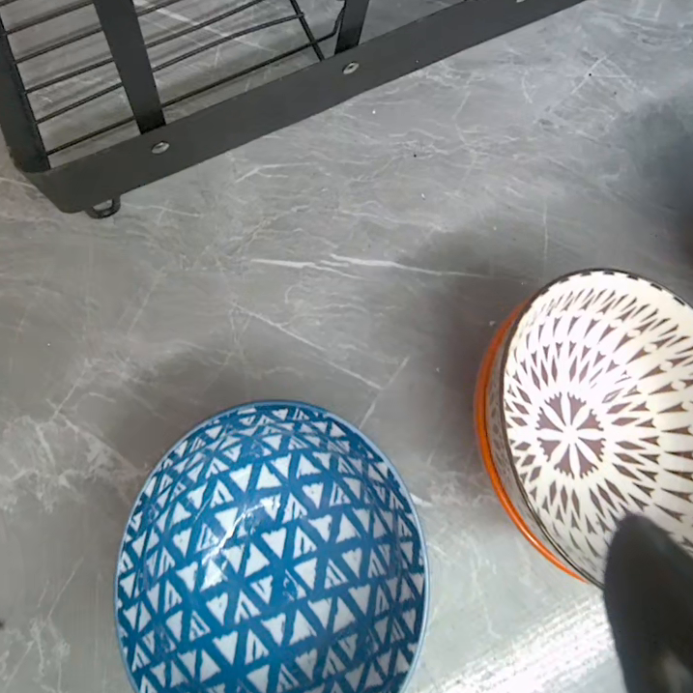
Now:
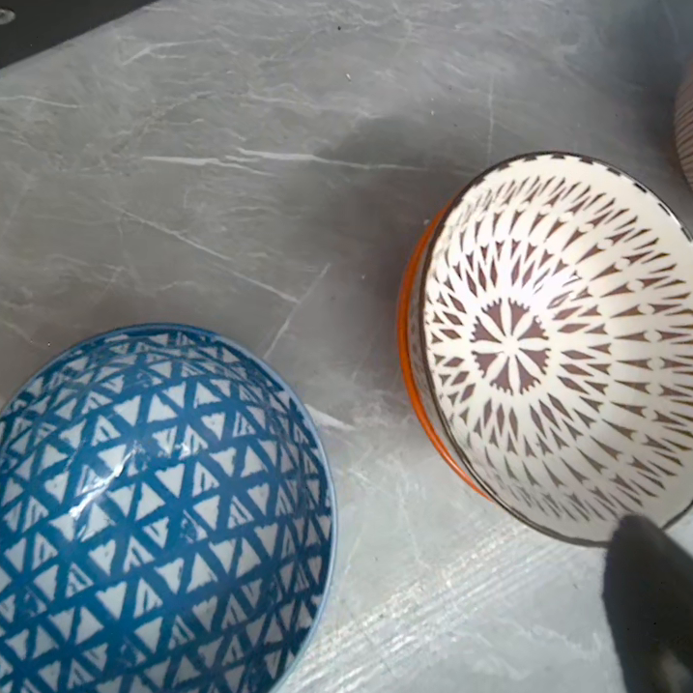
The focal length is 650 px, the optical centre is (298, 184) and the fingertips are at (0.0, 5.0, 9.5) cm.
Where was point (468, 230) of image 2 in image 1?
[533, 332]
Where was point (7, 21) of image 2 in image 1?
[161, 151]
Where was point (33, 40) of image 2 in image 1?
[176, 164]
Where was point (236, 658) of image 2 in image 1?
out of view
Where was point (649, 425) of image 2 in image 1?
out of view
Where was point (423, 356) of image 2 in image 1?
[503, 437]
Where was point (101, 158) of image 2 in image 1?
[217, 260]
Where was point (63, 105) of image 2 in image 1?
[187, 214]
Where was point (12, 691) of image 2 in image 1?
out of view
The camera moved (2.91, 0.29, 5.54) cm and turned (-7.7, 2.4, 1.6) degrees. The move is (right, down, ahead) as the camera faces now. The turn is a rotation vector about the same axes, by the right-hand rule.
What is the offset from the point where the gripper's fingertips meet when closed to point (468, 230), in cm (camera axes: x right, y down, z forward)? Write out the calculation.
In image 1: (533, 332)
Lens distortion: small
With the camera's turn undone = (533, 332) rotated by (7.7, -2.4, -1.6) degrees = (501, 235)
Shift in x = 501 - 468 = 33 px
Pixels from centre = 501 - 298 = 203 px
Depth = (focal length * move right - pixels from centre * move ahead) / shift = (650 * 2.91 - 203 * 5.54) / 33 = (1891.5 - 1124.62) / 33 = 766.88 / 33 = 23.2 cm
Right of the camera = (x - centre x) * depth / focal length = (468 - 298) * 23.2 / 650 = 6.1 cm
Down from the camera = (y - centre y) * depth / focal length = (230 - 184) * 23.2 / 650 = 1.6 cm
Offset = (right, down, depth) - fingertips = (6.1, 1.6, 23.2) - (0.0, 5.0, 9.5) = (6.1, -3.4, 13.7) cm
Between the fingers? no
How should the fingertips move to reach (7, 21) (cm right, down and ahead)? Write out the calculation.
In image 1: (161, 151)
Lens distortion: small
With the camera's turn undone = (161, 151) rotated by (7.7, -2.4, -1.6) degrees = (128, 66)
Shift in x = 128 - 7 = 121 px
Pixels from centre = 128 - 298 = -170 px
Depth = (focal length * move right - pixels from centre * move ahead) / shift = (650 * 2.91 - (-170) * 5.54) / 121 = (1891.5 - (-941.8)) / 121 = 2833.3 / 121 = 23.4 cm
Right of the camera: about -10.5 cm
Down from the camera: about -5.5 cm
Offset = (right, down, depth) - fingertips = (-10.5, -5.5, 23.4) - (0.0, 5.0, 9.5) = (-10.5, -10.5, 13.9) cm
Between the fingers? no
